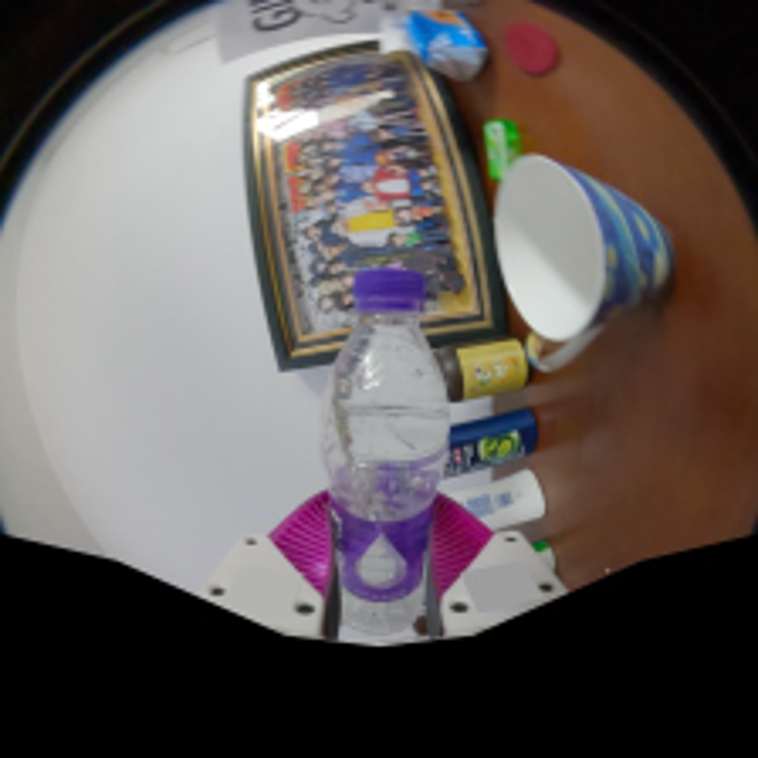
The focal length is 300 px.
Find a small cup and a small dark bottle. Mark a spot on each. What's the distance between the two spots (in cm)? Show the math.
Small cup: at (573, 252), depth ~ 10.5 cm
Small dark bottle: at (468, 373), depth ~ 33.4 cm
Gap across the image ~ 5.5 cm
Depth gap = 33.4 - 10.5 = 22.9 cm
Straight-line distance = sqrt(gap across the image**2 + depth gap**2) = sqrt(5.5**2 + 22.9**2) = 23.6 cm
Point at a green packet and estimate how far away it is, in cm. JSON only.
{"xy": [502, 140], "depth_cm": 21.4}
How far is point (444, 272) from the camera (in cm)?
38.3
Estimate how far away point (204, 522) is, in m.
0.584
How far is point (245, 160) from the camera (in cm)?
33.2
